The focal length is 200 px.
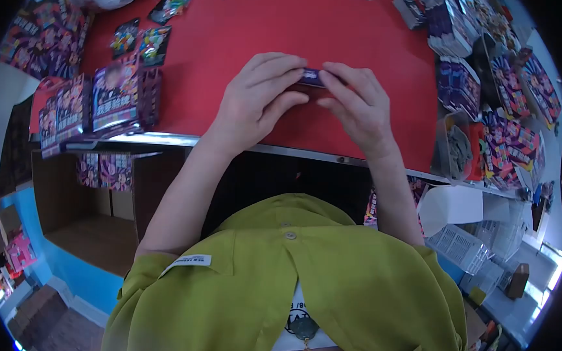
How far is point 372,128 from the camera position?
20.1 cm

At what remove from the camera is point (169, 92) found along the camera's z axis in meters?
0.27

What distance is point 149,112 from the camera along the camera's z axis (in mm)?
248

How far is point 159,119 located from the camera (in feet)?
0.91

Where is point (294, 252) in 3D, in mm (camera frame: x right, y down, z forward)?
(14, 74, 184)

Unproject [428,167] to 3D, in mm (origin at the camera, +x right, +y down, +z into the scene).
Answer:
(313, -18, 339)

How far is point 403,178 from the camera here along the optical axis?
25.4cm

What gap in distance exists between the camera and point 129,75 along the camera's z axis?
7.19 inches

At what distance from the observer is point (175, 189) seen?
239 mm

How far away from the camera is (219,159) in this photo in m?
0.22

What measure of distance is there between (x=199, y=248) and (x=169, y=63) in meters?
0.29

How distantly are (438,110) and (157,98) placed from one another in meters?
0.57

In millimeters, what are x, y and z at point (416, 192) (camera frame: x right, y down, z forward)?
(522, 62, 635)

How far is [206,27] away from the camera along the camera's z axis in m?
0.25
